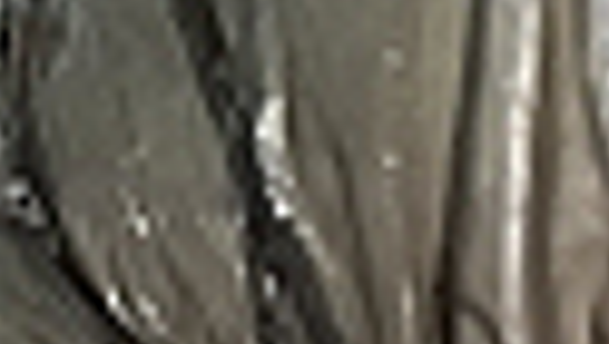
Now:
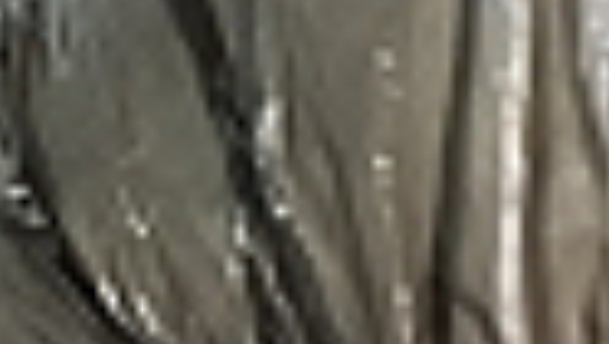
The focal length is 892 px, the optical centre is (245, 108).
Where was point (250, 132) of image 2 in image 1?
moved
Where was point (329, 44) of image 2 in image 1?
moved
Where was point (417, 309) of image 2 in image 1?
moved
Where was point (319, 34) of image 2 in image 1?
moved
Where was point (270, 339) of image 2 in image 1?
moved
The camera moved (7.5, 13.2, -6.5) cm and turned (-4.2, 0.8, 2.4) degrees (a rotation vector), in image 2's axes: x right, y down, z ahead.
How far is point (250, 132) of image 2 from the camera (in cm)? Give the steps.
Match in image 1: it moved, so can't triangulate
Depth by eye ≈ 12.5 cm
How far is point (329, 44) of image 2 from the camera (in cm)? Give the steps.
Match in image 1: it moved, so can't triangulate
Depth by eye ≈ 12.0 cm
